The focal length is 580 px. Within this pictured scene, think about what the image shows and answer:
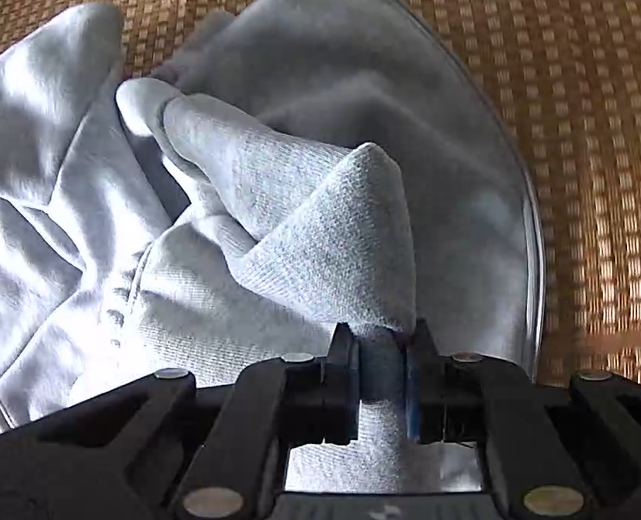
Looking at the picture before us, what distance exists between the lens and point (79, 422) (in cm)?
8.1

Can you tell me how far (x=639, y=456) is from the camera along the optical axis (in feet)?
0.205

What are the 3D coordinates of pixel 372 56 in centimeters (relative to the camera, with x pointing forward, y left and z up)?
(34.4, -3.1, 12.7)

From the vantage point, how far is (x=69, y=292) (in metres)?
0.356

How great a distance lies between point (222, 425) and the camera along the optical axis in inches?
3.18

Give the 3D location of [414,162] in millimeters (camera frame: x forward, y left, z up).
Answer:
(318, -52, 55)

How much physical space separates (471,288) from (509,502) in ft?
0.835

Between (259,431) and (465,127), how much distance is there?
0.284 meters

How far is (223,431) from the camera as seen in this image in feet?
0.259

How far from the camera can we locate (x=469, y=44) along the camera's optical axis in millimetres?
358

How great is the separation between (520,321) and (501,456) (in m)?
0.245

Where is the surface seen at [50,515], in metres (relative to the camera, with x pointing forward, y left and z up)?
(0.057, 0.031, -0.029)

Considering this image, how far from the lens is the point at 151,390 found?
0.091m

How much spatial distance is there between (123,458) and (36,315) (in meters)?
0.344

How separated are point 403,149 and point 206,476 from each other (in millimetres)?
273

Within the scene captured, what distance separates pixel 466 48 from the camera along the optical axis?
358 millimetres

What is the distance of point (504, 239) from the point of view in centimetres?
31.0
